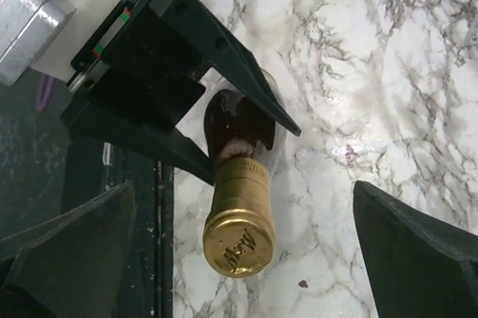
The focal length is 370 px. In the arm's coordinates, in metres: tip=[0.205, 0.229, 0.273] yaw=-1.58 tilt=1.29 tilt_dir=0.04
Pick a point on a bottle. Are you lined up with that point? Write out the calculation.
Bottle: at (245, 140)
Spot straight below the gripper: (246, 196)
Offset right in the picture: about -0.010 m
Offset up in the picture: about 0.048 m
Picture right, in the arm's axes = (cos(yaw), sin(yaw)) = (cos(-1.58), sin(-1.58)) = (-0.009, -1.000)
Picture up, in the arm's axes = (-sin(yaw), cos(yaw)) = (1.000, -0.009)
Move = offset right * picture right + offset up * picture up = -0.010 * (-0.009, -1.000) + 0.048 * (1.000, -0.009) = (0.048, 0.010) m
Goal = tip + move = (0.205, 0.229) + (0.048, 0.010) = (0.253, 0.239) m
Length of the move = sqrt(0.048^2 + 0.010^2) = 0.049 m
Lined up (within 0.02 m)? 0.049 >= 0.02, so no
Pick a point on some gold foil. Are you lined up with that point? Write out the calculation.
Gold foil: at (239, 230)
Spot straight below the gripper: (246, 196)
Offset right in the picture: about -0.001 m
Offset up in the picture: about -0.015 m
Picture right, in the arm's axes = (cos(yaw), sin(yaw)) = (cos(-1.58), sin(-1.58)) = (-0.009, -1.000)
Picture up, in the arm's axes = (-sin(yaw), cos(yaw)) = (1.000, -0.009)
Move = offset right * picture right + offset up * picture up = -0.001 * (-0.009, -1.000) + (-0.015) * (1.000, -0.009) = (-0.015, 0.001) m
Goal = tip + move = (0.205, 0.229) + (-0.015, 0.001) = (0.190, 0.230) m
Length of the move = sqrt((-0.015)^2 + 0.001^2) = 0.015 m
Lined up (within 0.02 m)? 0.015 < 0.02, so yes
